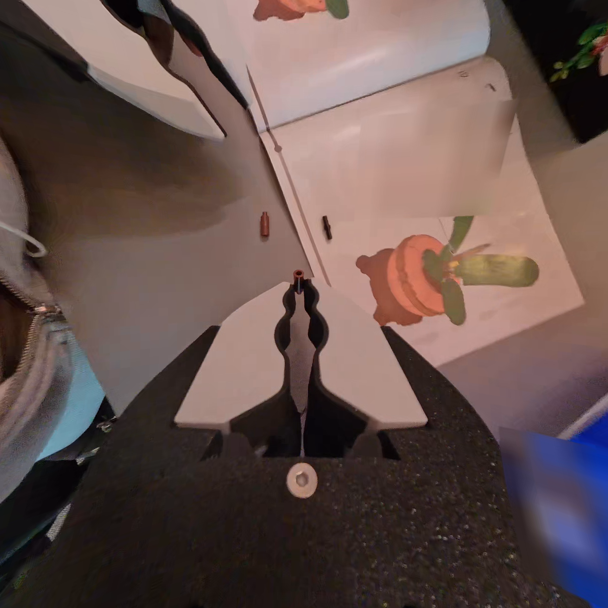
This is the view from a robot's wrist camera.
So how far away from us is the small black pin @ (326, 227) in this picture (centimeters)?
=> It's about 17.3 centimeters away.
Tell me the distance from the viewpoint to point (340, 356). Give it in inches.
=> 3.2 inches, roughly.
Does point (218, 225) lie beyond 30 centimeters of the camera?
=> no
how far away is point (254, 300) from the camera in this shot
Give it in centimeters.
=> 10.8 centimeters from the camera.
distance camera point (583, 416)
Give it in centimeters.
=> I'd estimate 17.9 centimeters.
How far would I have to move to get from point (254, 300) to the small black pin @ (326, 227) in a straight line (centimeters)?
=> Somewhere around 9.0 centimeters.
